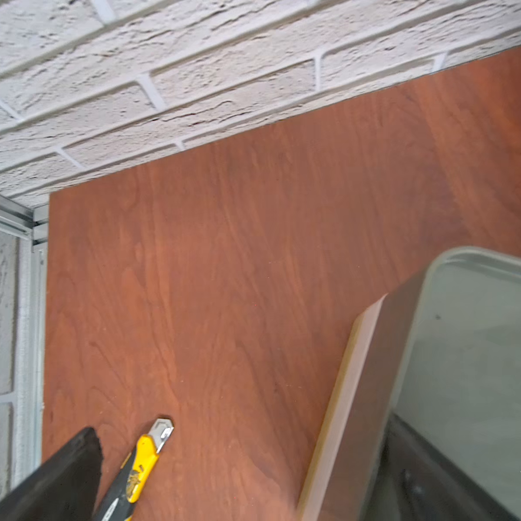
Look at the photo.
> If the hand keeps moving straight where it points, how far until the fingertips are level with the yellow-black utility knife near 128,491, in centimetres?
11.4 centimetres.
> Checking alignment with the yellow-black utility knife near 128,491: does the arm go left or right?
Left.
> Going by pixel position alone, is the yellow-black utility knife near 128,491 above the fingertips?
No.
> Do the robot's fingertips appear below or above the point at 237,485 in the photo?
Above.
